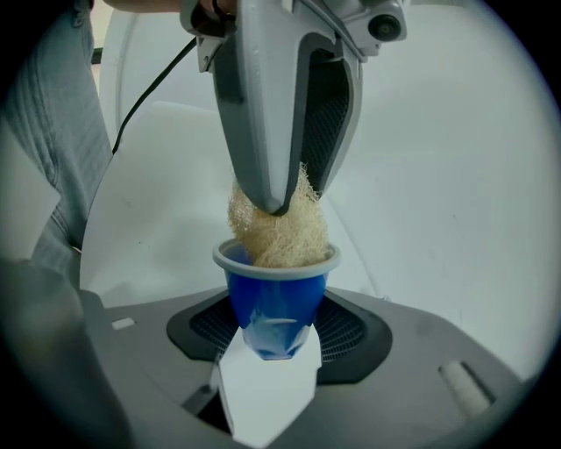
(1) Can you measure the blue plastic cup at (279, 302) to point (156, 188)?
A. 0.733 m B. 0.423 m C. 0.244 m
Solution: C.
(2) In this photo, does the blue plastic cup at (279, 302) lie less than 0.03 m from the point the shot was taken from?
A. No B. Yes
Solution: A.
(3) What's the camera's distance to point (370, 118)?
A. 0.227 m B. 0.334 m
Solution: B.
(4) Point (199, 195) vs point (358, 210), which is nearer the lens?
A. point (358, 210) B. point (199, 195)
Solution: B.
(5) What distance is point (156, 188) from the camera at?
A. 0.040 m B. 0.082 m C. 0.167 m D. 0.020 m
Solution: C.
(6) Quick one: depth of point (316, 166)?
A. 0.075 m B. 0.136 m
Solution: A.
